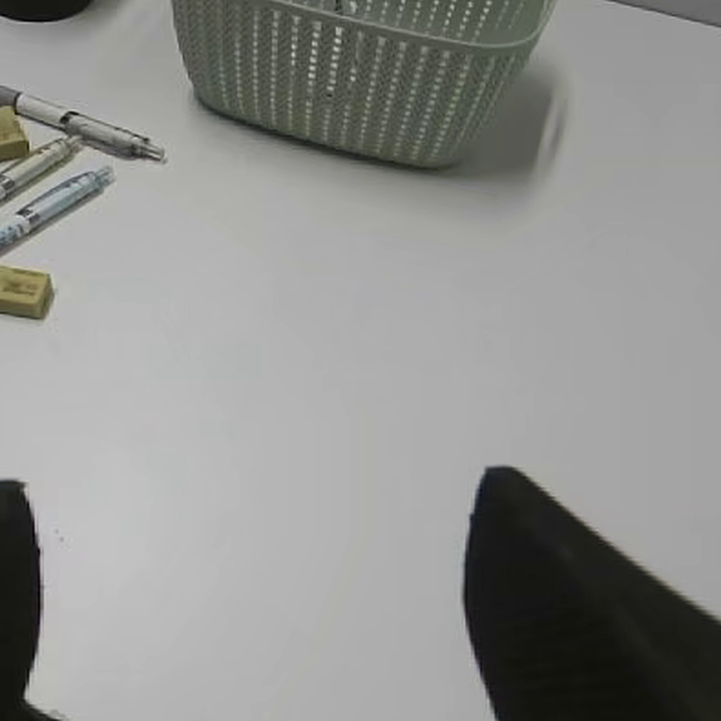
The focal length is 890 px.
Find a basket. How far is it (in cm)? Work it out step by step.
Location: (375, 53)
Edge pixels: (183, 60), (526, 60)
Apparent span = 526 - 183 = 343 px
Actual span ~ 18.8 cm
Distance from the camera = focal length * actual span / apparent span = 890 * 18.8 / 343 = 48.8 cm
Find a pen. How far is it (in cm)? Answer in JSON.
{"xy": [86, 185], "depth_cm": 48.0}
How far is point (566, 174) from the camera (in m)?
0.521
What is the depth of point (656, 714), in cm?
7.2
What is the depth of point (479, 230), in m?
0.487
